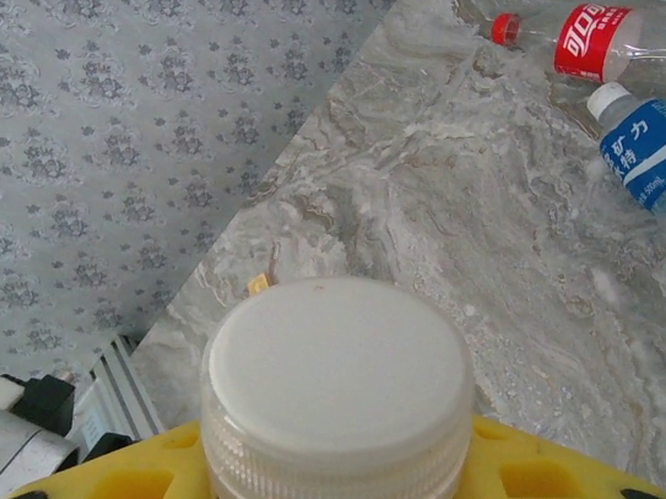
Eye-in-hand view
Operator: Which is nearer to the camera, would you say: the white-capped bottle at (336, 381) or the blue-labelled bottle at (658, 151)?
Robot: white-capped bottle
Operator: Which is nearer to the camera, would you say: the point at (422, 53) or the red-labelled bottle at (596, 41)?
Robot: red-labelled bottle at (596, 41)
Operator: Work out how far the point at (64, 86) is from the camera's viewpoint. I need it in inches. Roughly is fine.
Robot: 21
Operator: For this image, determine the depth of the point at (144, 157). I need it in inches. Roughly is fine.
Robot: 24
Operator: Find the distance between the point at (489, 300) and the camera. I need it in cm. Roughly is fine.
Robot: 44
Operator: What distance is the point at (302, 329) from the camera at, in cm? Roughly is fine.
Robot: 7
